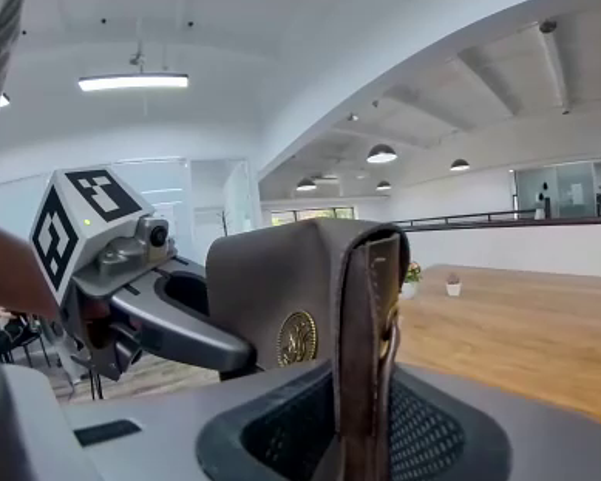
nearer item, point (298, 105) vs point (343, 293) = point (343, 293)
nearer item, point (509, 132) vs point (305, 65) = point (305, 65)
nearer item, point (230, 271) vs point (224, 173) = point (230, 271)
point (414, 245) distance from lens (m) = 1.46
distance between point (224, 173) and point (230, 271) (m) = 4.72
